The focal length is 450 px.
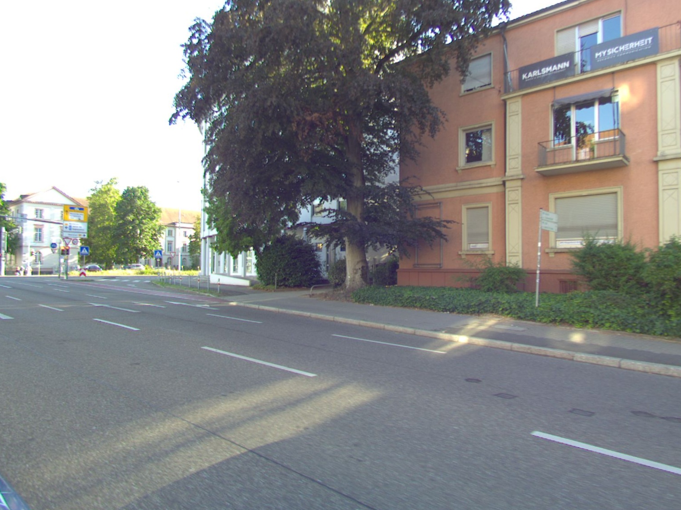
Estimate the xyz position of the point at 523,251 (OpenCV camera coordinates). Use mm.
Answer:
(7083, -143, 17282)

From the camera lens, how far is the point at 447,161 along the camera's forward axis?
20.3 metres

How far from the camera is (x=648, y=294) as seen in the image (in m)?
11.7

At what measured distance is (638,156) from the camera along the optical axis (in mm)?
14862

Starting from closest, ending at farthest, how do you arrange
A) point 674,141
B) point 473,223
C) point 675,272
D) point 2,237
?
point 675,272, point 674,141, point 473,223, point 2,237

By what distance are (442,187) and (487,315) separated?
870 cm

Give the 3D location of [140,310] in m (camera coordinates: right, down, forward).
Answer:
(-7.01, 1.89, 15.70)

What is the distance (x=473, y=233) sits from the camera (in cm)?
1956

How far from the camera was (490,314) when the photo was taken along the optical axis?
1322 cm

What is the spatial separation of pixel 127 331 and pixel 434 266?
13.9 metres

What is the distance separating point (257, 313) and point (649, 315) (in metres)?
11.6

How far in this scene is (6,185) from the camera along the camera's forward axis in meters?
78.4

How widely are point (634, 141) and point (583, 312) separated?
7.50 metres

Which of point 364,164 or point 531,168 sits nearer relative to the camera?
point 531,168

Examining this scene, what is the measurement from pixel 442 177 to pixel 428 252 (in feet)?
11.2

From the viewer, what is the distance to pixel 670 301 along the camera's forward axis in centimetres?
1013

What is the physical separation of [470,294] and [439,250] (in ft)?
16.4

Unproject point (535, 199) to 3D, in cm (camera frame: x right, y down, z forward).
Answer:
(745, -206, 1704)

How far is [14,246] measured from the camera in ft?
255

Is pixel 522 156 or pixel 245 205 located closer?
pixel 522 156

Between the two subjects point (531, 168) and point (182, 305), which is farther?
point (182, 305)

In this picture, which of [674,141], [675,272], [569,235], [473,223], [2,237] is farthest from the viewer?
[2,237]

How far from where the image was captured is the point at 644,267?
1198cm
